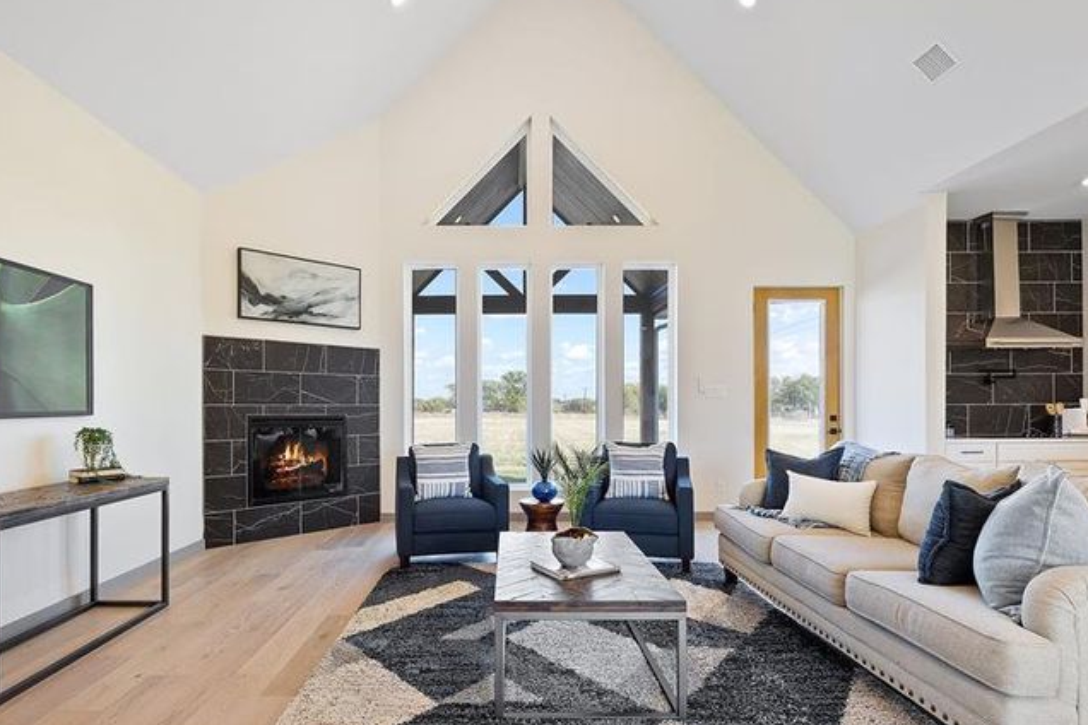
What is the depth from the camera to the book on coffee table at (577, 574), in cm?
258.2
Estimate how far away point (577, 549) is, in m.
2.590
